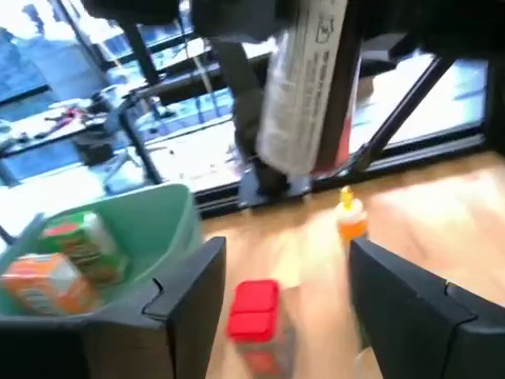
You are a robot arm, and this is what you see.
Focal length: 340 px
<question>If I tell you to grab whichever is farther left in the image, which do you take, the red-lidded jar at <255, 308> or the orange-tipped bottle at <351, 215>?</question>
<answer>the red-lidded jar</answer>
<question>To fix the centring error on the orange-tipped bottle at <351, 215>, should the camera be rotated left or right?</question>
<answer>right</answer>
